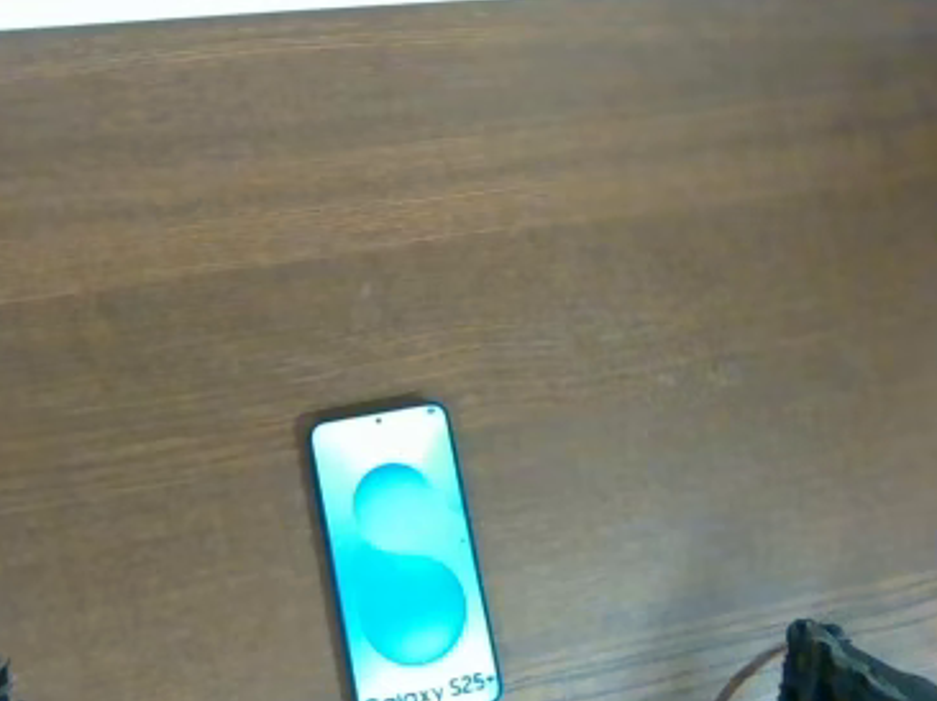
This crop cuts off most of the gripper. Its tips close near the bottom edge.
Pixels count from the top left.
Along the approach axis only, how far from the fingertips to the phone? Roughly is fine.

25 centimetres

